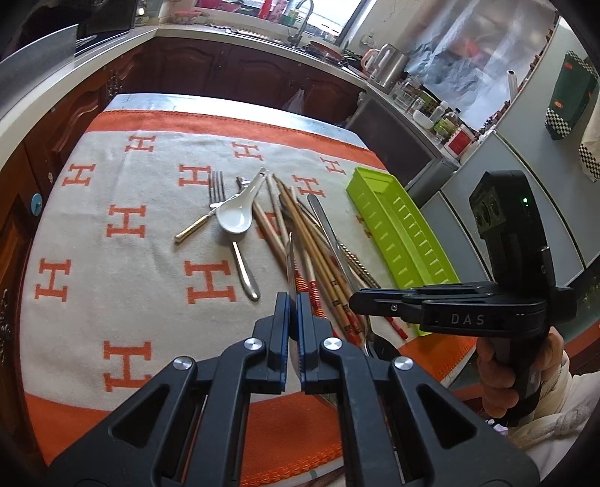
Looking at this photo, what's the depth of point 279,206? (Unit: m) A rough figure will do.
0.30 m
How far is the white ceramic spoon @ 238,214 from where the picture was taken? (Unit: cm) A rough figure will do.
26 cm
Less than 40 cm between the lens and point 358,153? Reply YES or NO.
NO
